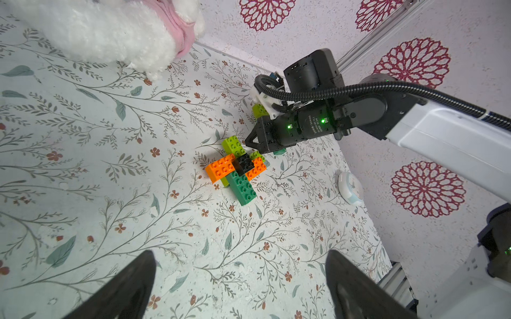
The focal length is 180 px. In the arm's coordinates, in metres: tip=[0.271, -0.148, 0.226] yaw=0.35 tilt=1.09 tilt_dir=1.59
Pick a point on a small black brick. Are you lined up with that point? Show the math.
Small black brick: at (243, 163)
Going straight down, the gripper lands at: (161, 265)
Offset right in the image: about 0.108 m
Offset up in the image: about 0.164 m
Image right, in the arm's axes = (cos(yaw), sin(yaw)) = (cos(0.35), sin(0.35)) = (0.939, 0.343)
Image up, in the arm's axes = (-sin(yaw), cos(yaw)) = (-0.343, 0.939)
Move = offset right * image right + offset up * image up = 0.108 * (0.939, 0.343) + 0.164 * (-0.343, 0.939) = (0.045, 0.191) m
Goal = tip + move = (0.271, -0.148) + (0.045, 0.191) = (0.316, 0.043) m
Length of the move = sqrt(0.045^2 + 0.191^2) = 0.196 m
Lined up (within 0.02 m)? 0.196 >= 0.02, so no
